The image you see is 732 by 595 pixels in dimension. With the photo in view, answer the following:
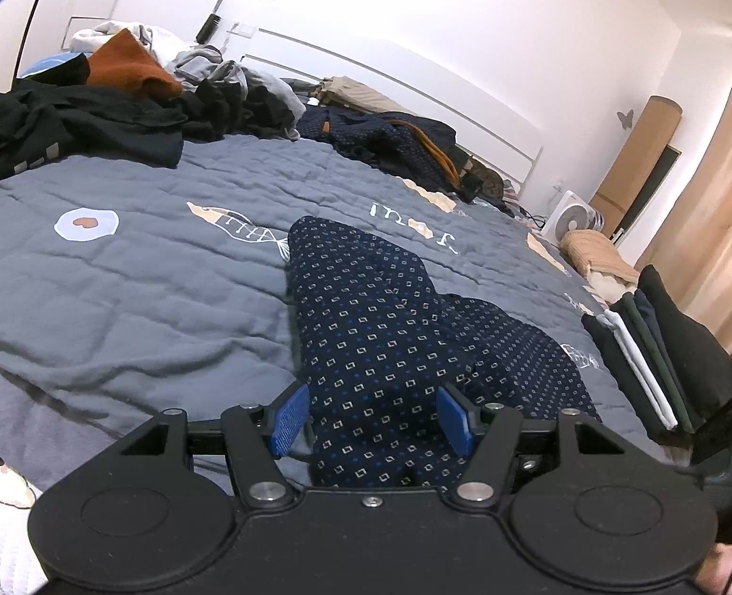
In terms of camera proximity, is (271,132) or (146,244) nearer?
(146,244)

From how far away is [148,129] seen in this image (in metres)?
0.392

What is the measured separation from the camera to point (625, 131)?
1.739 metres

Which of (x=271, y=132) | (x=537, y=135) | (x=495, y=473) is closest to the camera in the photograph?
(x=495, y=473)

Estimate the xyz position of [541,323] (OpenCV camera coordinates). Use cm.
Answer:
(31.5, 4.5, 57.9)

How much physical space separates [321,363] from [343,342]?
0.86 inches

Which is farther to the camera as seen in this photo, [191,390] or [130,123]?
[130,123]

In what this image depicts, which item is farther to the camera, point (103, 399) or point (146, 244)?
point (146, 244)

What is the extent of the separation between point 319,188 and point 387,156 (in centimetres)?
46.1

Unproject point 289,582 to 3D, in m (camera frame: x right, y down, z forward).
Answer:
(-0.012, 0.041, 0.038)

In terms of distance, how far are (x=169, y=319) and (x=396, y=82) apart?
181.7 cm

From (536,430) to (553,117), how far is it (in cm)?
226.9

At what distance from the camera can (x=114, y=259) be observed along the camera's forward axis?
0.244m

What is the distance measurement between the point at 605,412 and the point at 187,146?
779 millimetres

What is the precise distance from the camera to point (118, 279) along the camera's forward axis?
0.232 meters

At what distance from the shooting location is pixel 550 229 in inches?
70.98

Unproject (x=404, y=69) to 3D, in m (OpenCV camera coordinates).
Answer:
(0.194, -1.201, 1.579)

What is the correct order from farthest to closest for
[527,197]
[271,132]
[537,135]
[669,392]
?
[527,197] > [537,135] > [271,132] > [669,392]

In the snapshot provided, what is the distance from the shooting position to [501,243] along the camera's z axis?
36.41 inches

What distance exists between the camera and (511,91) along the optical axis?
5.430 feet

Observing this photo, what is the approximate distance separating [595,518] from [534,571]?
0.056 ft

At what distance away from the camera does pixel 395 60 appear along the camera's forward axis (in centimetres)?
155.4

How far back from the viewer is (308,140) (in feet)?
2.828
